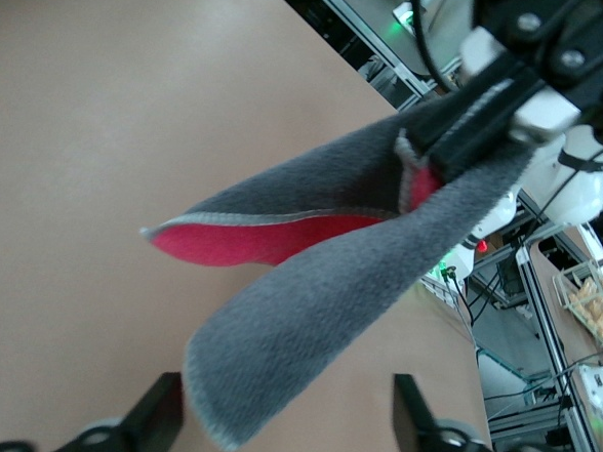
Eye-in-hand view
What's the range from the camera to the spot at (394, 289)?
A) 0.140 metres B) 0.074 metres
A
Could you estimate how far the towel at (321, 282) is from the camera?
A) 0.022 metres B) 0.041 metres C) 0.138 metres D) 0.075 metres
C
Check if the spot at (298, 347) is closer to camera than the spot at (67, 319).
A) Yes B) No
A
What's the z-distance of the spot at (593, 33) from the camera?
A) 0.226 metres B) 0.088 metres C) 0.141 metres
C
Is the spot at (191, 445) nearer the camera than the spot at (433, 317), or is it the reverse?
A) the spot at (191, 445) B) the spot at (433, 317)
A
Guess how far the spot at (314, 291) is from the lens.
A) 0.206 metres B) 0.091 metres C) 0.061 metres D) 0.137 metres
D
